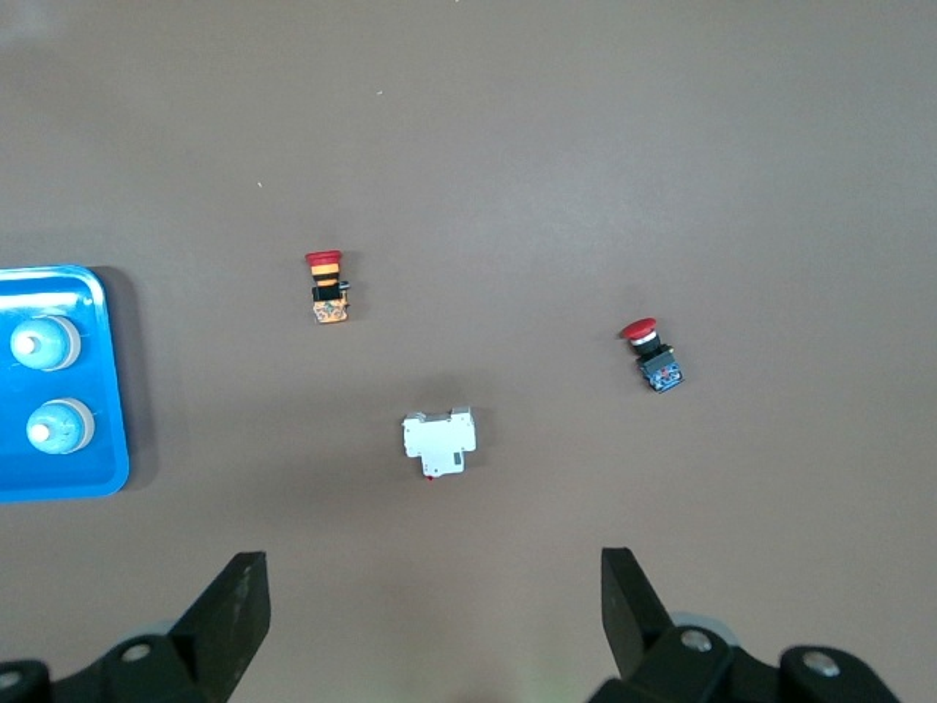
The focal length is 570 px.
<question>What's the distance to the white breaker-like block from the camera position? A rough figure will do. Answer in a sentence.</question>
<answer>The camera is 0.63 meters from the white breaker-like block.</answer>
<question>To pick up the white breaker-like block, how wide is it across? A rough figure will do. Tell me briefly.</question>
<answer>Somewhere near 0.08 meters.</answer>
